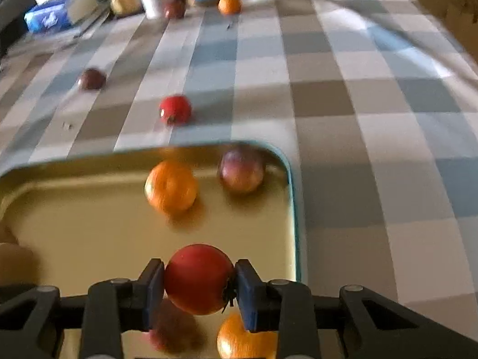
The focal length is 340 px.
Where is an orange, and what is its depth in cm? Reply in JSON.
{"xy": [171, 186], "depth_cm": 26.2}
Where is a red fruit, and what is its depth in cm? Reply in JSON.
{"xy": [196, 276], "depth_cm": 12.9}
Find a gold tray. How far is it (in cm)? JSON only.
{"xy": [85, 214], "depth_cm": 30.1}
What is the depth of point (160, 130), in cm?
36.0
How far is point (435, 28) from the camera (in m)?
0.386
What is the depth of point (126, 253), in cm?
26.6
